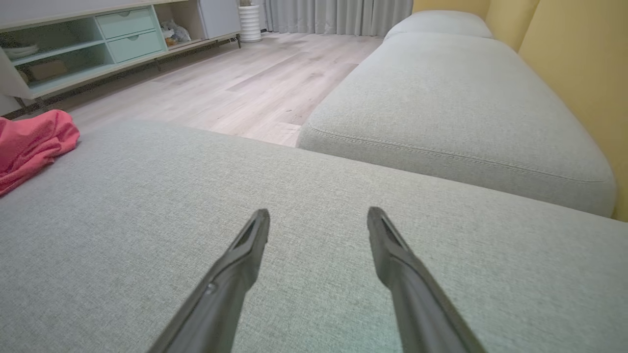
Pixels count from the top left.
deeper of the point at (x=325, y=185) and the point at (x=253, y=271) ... The point at (x=325, y=185)
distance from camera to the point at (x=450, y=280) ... 177 mm
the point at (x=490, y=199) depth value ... 256 mm
